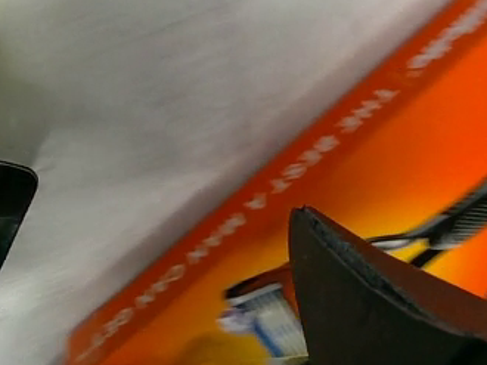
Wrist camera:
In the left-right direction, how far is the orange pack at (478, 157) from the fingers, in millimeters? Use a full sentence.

In the left-right direction, the orange pack at (478, 157) is displaced from the claw by 93 millimeters to the right.

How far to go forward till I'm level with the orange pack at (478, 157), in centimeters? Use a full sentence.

Along where the gripper points, the separation between its tips and the orange pack at (478, 157) is 2 centimeters.

